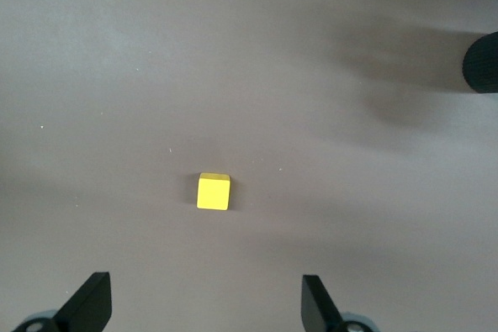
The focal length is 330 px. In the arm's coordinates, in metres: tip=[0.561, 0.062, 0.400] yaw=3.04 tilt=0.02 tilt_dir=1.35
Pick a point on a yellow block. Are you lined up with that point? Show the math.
Yellow block: at (214, 186)
Spot straight below the gripper: (223, 166)
Error right in the image ≈ -0.013 m
Error up in the image ≈ -0.024 m
Image right, in the arm's axes = (cos(yaw), sin(yaw)) = (cos(3.04), sin(3.04)) = (-0.995, 0.101)
Image up, in the arm's axes = (-sin(yaw), cos(yaw)) = (-0.101, -0.995)
Move = error right × image right + error up × image up = -0.013 × (-0.995, 0.101) + (-0.024) × (-0.101, -0.995) = (0.015, 0.023) m
Goal = tip + move = (0.561, 0.062) + (0.015, 0.023) = (0.576, 0.085) m
Length of the move = √(0.015² + 0.023²) = 0.027 m
Lined up (within 0.02 m)? 0.027 ≥ 0.02, so no
